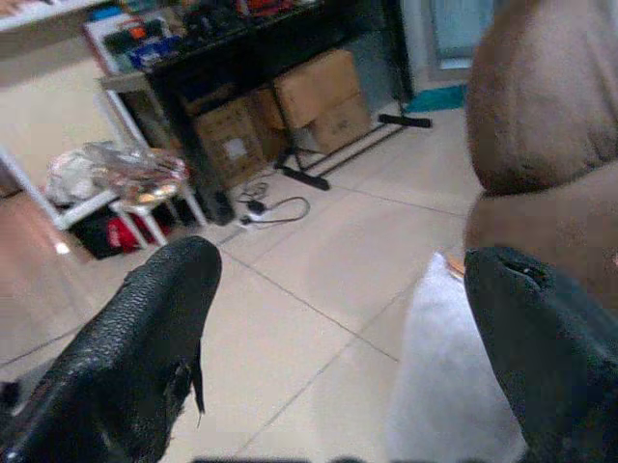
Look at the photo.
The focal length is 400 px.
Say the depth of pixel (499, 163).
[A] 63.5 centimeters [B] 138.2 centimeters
[A] 63.5 centimeters

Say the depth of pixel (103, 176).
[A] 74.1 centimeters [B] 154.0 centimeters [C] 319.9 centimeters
[B] 154.0 centimeters

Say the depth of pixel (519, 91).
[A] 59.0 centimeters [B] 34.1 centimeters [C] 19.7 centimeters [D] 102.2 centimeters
[A] 59.0 centimeters

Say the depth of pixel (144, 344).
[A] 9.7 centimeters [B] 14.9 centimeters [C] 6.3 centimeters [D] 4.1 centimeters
[C] 6.3 centimeters

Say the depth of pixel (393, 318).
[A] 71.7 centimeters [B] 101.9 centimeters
[B] 101.9 centimeters

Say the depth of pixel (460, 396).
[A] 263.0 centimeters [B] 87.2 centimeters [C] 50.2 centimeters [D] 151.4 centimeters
[C] 50.2 centimeters

